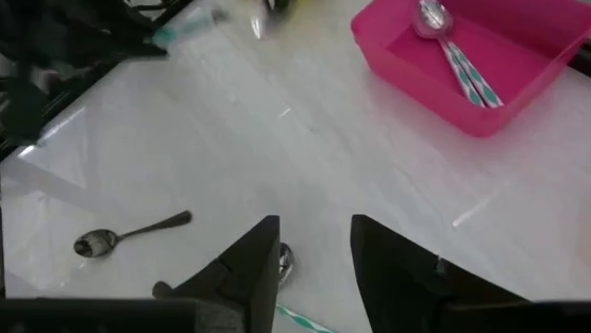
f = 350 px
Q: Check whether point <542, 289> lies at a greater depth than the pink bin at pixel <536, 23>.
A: no
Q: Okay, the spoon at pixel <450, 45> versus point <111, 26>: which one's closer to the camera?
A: point <111, 26>
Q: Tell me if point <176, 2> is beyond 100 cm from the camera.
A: no
